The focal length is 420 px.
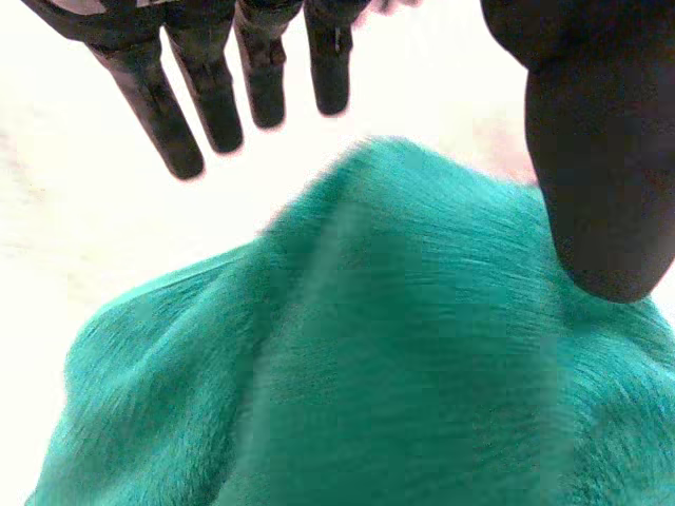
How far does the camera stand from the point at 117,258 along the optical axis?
0.615m

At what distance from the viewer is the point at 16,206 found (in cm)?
54.4

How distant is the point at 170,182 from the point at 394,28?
0.516 metres

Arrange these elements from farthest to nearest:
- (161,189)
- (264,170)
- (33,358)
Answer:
(264,170)
(161,189)
(33,358)

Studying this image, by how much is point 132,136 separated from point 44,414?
41.6 cm

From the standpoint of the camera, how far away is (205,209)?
70.7 cm

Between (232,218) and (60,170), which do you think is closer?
(60,170)

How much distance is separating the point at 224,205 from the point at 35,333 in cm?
33.5

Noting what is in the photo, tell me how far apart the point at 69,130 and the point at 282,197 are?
357 millimetres

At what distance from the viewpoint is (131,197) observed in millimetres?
635

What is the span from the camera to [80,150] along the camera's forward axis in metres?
0.598

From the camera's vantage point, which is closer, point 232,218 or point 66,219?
point 66,219

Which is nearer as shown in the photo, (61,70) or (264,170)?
(61,70)

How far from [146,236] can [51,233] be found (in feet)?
0.405

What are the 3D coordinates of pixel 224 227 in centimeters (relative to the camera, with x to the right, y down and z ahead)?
(-20.0, -5.2, 72.6)

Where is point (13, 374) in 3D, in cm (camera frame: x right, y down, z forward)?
(-41.8, 15.2, 52.6)

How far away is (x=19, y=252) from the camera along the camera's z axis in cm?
54.2

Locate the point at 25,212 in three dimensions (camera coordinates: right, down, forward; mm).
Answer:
(-420, -59, 550)

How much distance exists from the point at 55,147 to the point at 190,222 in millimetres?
212

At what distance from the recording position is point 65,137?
0.588m

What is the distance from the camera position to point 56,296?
563 mm

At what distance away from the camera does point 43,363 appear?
21.54 inches

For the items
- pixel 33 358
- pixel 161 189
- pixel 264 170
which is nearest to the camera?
pixel 33 358
